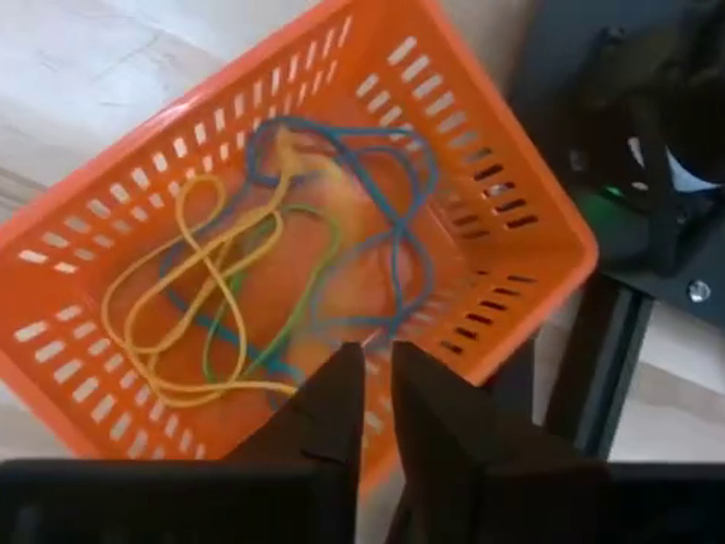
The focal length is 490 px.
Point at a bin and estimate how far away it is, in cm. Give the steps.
Location: (14, 280)
Opposite edges: (53, 430), (512, 114)
Apparent size = sqrt((512 - 53)**2 + (430 - 114)**2) = 557 px
True size ~ 15.3 cm
Depth = focal length * true size / apparent size = 490 * 15.3 / 557 = 13.5 cm
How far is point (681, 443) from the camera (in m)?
0.242
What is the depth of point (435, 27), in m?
0.144
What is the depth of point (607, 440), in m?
0.205
